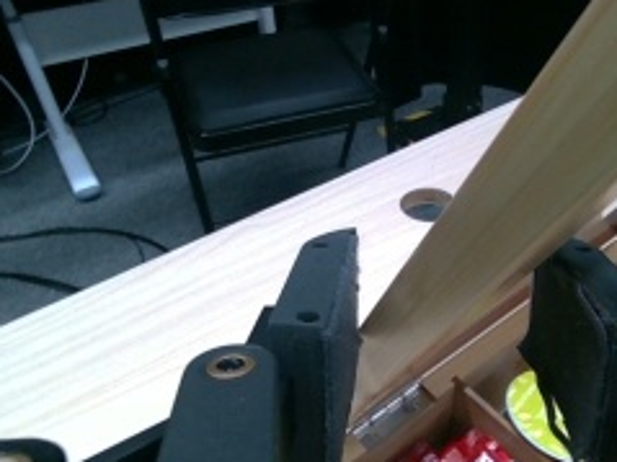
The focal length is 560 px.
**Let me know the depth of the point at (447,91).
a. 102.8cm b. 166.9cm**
b

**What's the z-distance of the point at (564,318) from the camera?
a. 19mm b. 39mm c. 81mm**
c

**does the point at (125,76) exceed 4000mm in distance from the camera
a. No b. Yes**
a

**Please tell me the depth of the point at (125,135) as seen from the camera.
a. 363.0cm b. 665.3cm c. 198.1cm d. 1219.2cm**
c

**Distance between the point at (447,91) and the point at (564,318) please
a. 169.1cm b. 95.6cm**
a

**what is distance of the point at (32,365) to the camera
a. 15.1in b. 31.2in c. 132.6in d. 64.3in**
a

